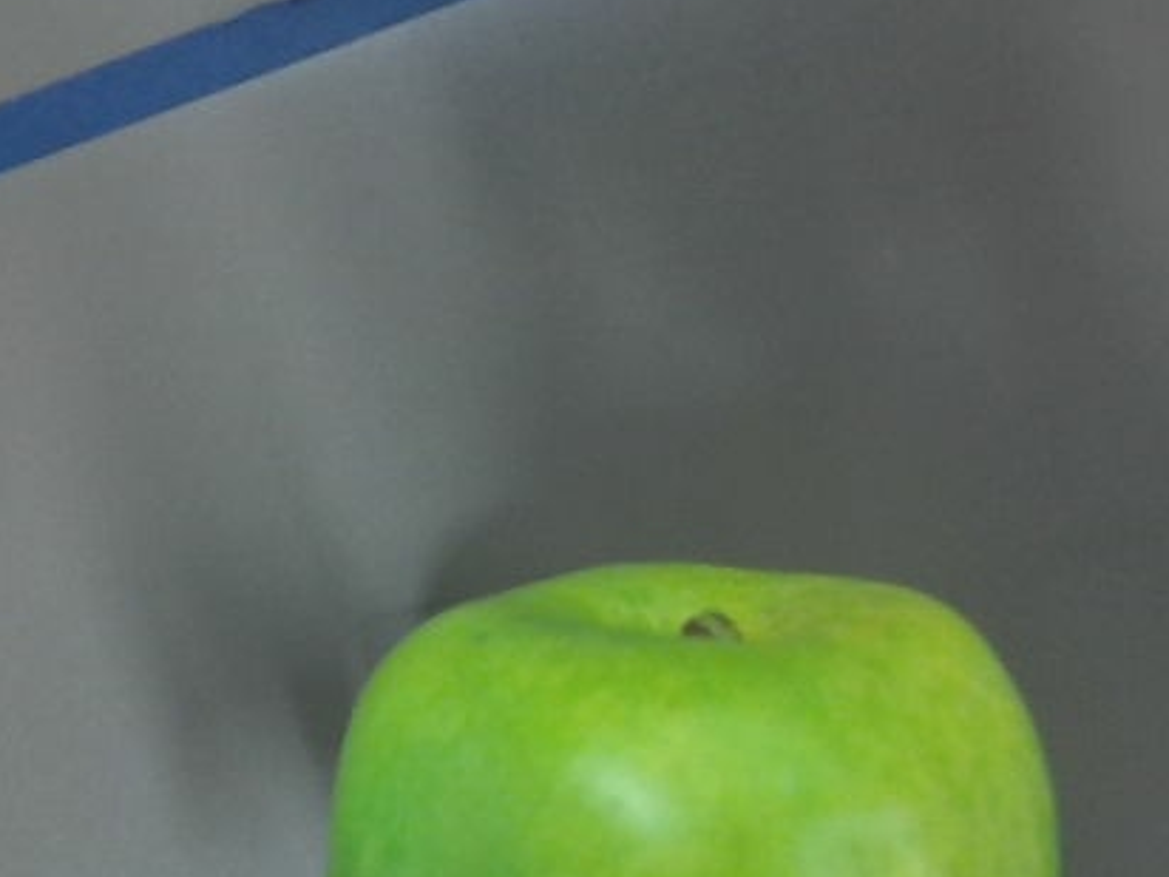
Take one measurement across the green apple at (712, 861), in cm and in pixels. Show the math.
Real size ≈ 7.3 cm
Endpoints: (330, 861), (1056, 861)
Apparent size = 1056 - 330 = 726 px
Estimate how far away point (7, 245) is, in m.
0.191
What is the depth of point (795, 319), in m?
0.188
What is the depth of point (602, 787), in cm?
11.6
